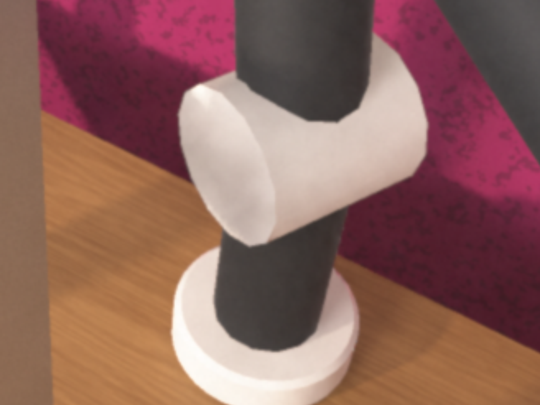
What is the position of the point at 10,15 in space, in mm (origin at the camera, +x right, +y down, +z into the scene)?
(-71, -51, 303)

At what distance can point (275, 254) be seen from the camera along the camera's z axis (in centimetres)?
66.1

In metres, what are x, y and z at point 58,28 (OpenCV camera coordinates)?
(-0.217, -0.179, 1.147)

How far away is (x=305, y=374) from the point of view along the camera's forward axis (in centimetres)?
72.6

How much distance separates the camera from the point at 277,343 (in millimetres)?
727

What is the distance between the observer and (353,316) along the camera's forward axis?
2.496 ft

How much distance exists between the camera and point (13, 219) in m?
0.36

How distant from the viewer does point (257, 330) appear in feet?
2.35

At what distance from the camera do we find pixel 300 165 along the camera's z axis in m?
0.58

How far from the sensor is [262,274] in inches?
26.64

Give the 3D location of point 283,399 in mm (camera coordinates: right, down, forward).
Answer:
(8, 124, 730)

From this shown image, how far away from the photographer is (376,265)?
114.7cm
